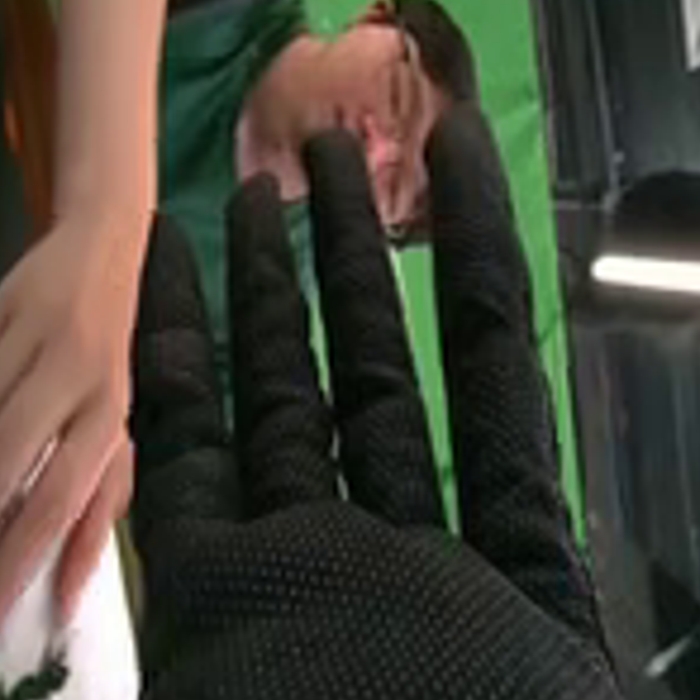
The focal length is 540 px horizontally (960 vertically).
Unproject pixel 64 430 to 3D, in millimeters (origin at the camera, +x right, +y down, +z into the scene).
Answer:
(-139, 22, 259)

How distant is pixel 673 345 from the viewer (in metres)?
2.713

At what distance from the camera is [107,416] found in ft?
0.875

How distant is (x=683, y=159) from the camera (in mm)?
2428

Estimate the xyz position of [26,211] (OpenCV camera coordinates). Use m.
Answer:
(-0.230, -0.055, 0.370)

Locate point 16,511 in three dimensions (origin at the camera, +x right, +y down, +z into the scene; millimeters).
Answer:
(-156, 43, 249)

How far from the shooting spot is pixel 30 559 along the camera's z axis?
249mm

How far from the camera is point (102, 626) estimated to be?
41.6 cm

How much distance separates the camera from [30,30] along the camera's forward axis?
0.420m

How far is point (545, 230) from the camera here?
1690mm

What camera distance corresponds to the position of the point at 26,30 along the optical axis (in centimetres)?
41.2

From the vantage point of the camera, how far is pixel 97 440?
26.5 centimetres
